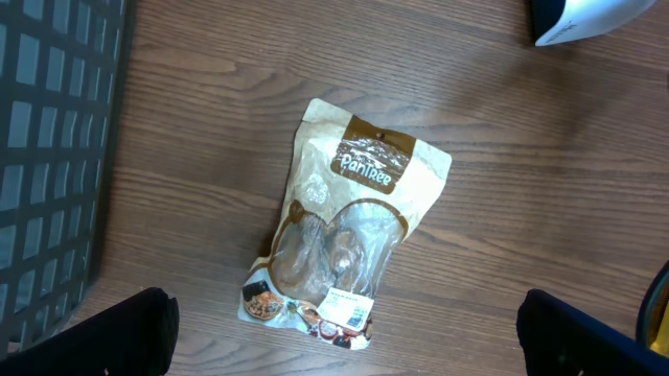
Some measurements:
Operator: Reading the photo as a north-up map, which of the brown snack pouch or the bottle at (570, 20) would you reach first when walking in from its southern edge?
1: the bottle
2: the brown snack pouch
Robot: 2: the brown snack pouch
Operator: To decrease the gap between the brown snack pouch and the bottle at (570, 20) by moving only the brown snack pouch, do I sweep it left or right in the image?
1: right
2: left
Robot: 1: right
Operator: Which way would a fan aimed from the brown snack pouch at the bottle at (570, 20) push the air, left or right as seen by the camera?
1: right
2: left
Robot: 1: right
Operator: Cutting away the image from the top down, is the bottle at (570, 20) gone before the brown snack pouch?
1: yes
2: no
Robot: 1: yes
